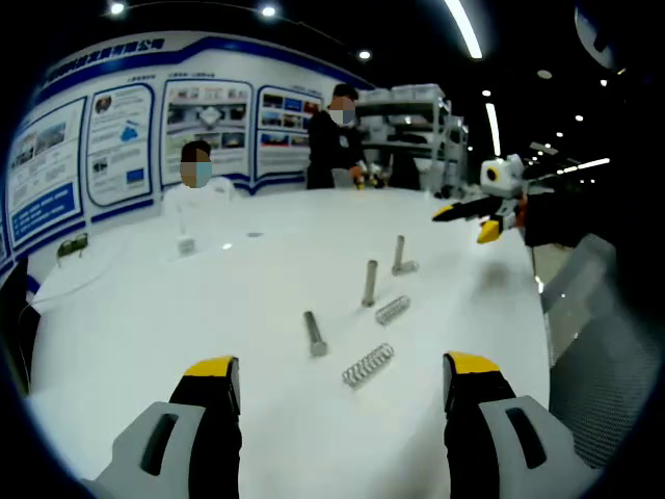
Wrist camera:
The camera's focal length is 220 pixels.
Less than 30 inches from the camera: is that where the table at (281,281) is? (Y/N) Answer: Y
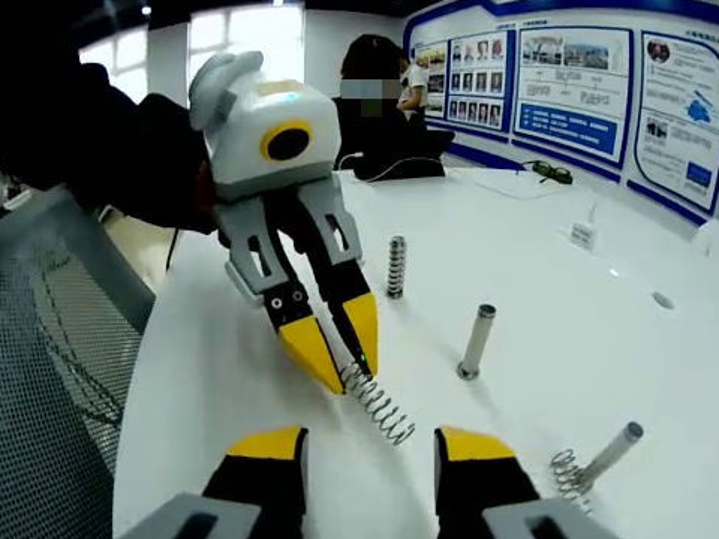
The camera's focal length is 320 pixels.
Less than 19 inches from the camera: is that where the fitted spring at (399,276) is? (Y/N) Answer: Y
